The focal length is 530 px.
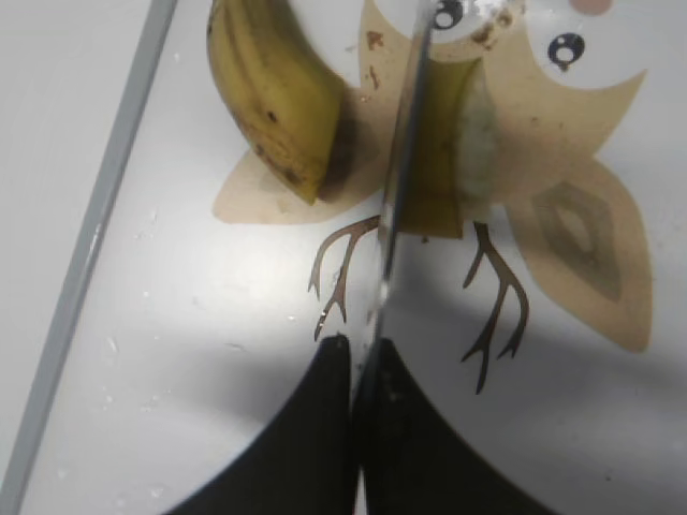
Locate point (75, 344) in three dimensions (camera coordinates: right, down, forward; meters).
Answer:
(-0.087, 0.033, 0.170)

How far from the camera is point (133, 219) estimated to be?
0.168 metres

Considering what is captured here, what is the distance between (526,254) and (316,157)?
7.3 cm

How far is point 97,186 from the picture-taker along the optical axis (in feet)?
0.552

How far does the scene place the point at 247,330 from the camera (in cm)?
16.7

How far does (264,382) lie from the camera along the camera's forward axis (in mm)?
168

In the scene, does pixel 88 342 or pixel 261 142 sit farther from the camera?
pixel 88 342

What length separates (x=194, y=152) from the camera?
16.6 cm

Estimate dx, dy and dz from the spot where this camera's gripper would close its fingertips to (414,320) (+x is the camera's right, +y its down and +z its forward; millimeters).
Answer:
(19, -8, 45)

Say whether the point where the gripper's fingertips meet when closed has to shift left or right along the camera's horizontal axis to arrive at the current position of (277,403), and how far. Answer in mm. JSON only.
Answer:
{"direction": "left", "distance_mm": 24}

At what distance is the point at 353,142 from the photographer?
0.538 ft

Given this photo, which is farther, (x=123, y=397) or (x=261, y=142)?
(x=123, y=397)

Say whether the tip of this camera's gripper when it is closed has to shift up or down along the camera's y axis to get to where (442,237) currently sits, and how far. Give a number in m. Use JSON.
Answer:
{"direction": "up", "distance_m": 0.034}

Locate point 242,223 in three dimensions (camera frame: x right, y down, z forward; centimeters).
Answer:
(-3.3, -0.6, 16.6)

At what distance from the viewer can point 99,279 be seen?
16.9 centimetres

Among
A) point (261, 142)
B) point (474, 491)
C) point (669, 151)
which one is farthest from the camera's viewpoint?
point (669, 151)

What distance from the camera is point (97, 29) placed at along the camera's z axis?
16.9 centimetres

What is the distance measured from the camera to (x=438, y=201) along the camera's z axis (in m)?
0.163

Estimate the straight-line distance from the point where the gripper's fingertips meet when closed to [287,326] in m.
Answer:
0.052

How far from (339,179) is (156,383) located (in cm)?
8.8

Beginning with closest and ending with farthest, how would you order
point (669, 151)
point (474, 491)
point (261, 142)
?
point (474, 491) → point (261, 142) → point (669, 151)

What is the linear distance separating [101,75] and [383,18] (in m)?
0.091

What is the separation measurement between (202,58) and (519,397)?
0.475ft

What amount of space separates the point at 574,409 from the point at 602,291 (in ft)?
0.123

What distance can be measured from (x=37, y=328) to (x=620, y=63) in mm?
201

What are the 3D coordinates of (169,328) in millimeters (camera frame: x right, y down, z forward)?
(-57, 28, 168)
